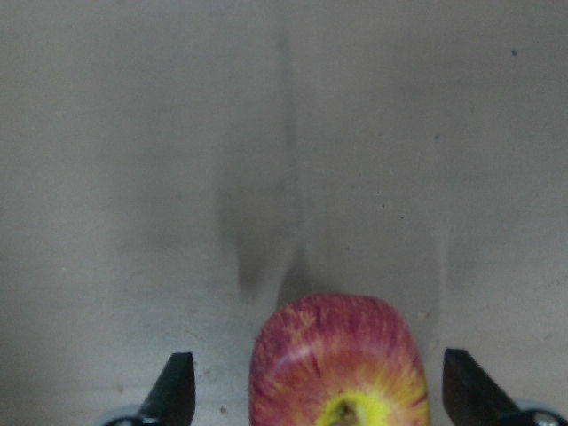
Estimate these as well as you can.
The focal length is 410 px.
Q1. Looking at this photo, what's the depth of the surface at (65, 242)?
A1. 177 millimeters

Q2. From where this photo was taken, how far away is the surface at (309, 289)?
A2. 176 millimeters

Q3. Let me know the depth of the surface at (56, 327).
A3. 180 millimeters

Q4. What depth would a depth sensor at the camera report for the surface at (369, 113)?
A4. 172 millimeters

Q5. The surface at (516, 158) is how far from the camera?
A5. 173 millimeters

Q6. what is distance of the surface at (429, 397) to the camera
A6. 180 millimeters

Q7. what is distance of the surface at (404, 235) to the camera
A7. 175 millimeters

